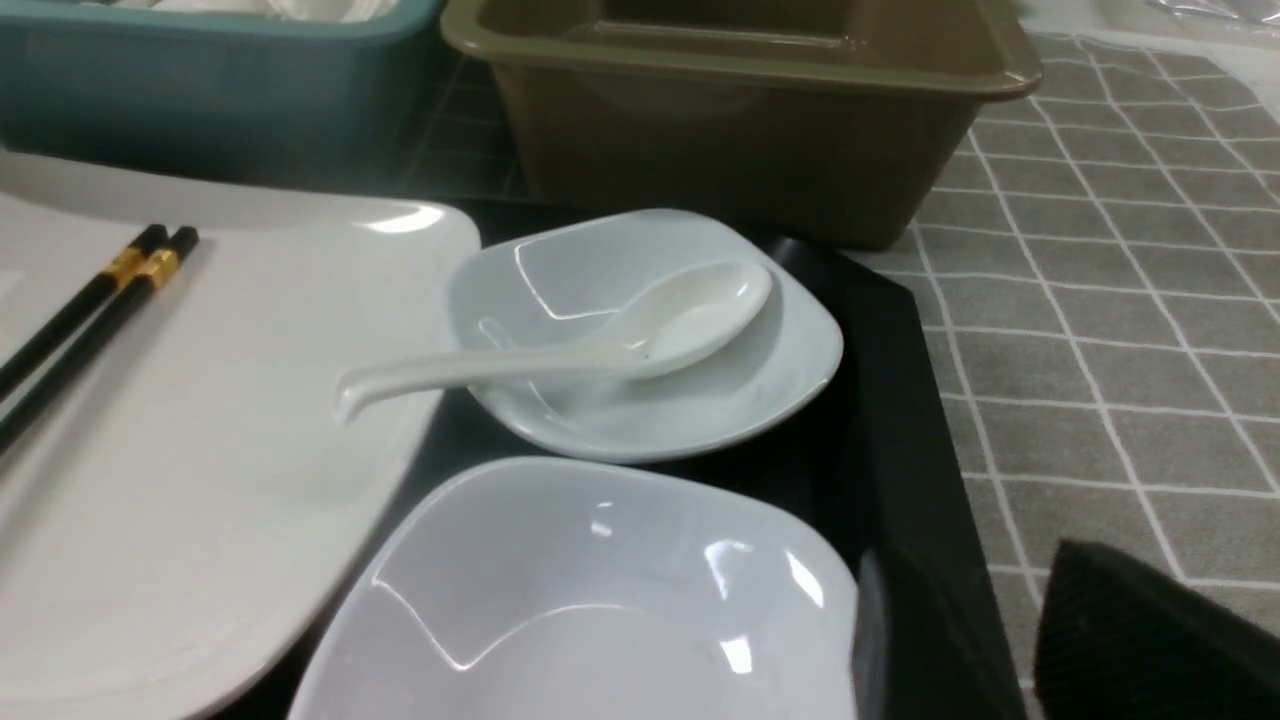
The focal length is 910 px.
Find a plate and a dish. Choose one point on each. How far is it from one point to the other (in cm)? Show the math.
Plate: at (584, 591), depth ≈ 25.7 cm
Dish: at (193, 496), depth ≈ 27.9 cm
Offset across the image ≈ 12.3 cm
Depth offset = 27.9 − 25.7 = 2.2 cm
Total distance = √(offset across the image² + depth offset²) = √(12.3² + 2.2²) = 12.5 cm
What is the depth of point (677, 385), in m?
0.319
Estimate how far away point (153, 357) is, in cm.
32.4
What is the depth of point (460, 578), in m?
0.247
